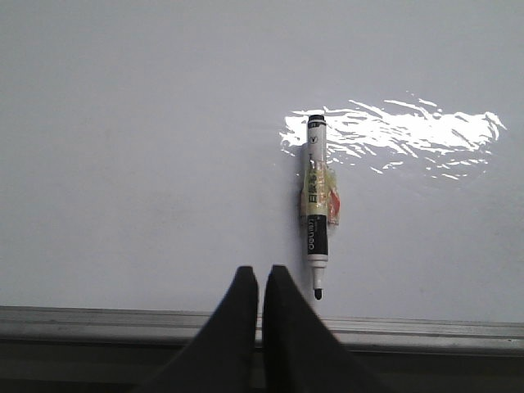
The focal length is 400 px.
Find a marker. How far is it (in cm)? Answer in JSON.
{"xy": [315, 184], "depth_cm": 29.5}
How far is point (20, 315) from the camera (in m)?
0.28
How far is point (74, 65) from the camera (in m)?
0.35
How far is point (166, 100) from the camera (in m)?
0.34
